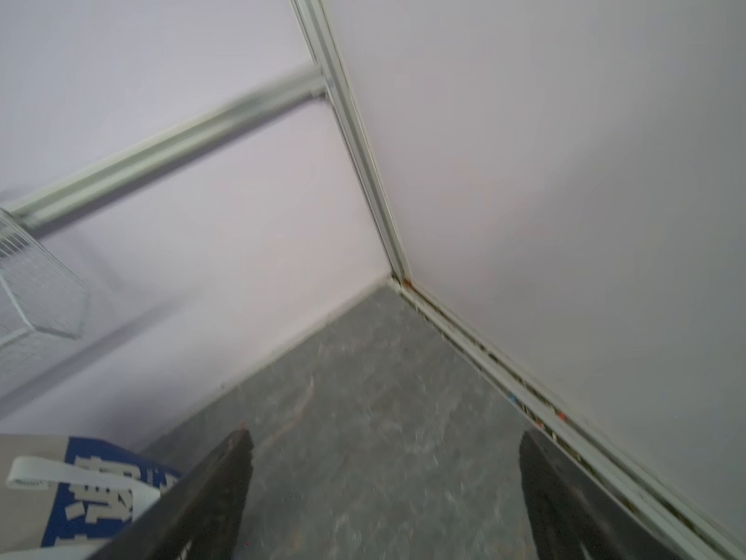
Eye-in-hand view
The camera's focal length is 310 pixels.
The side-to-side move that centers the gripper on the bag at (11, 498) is 31.9cm left.
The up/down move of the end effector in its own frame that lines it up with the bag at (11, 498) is 19.4cm down.
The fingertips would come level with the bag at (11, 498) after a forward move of 9.5cm.
